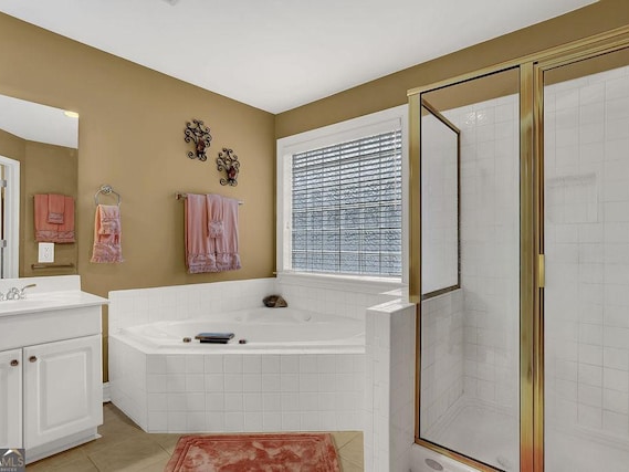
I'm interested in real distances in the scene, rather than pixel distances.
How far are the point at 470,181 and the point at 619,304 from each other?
0.96m

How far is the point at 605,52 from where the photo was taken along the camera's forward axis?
155cm

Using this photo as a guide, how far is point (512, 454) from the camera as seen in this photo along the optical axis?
1.74 metres

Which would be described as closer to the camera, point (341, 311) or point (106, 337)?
point (106, 337)

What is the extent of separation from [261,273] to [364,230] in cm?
120

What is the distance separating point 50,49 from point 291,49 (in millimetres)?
1609

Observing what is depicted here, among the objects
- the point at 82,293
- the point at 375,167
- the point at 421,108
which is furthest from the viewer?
the point at 375,167

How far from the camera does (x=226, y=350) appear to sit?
7.52ft

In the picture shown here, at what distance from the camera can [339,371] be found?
224cm

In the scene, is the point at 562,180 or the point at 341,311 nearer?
the point at 562,180

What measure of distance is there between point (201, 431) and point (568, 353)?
6.88 ft

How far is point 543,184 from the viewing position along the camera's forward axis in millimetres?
1681

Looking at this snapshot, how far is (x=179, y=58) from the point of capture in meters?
2.74

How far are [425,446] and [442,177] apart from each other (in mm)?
1465

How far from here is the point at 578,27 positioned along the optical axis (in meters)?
2.20

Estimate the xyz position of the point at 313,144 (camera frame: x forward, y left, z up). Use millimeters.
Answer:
(3571, 13, 896)

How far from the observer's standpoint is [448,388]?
2.09 m

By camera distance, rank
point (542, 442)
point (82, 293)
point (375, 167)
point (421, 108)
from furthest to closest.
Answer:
point (375, 167) → point (82, 293) → point (421, 108) → point (542, 442)

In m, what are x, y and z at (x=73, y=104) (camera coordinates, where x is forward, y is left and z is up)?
(2.51, 1.68, 0.92)

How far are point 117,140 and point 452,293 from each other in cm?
259

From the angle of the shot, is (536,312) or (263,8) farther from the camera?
(263,8)

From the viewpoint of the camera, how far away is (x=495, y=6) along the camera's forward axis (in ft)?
7.08

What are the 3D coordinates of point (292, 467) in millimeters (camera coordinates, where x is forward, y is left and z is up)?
(1896, 116, -1199)
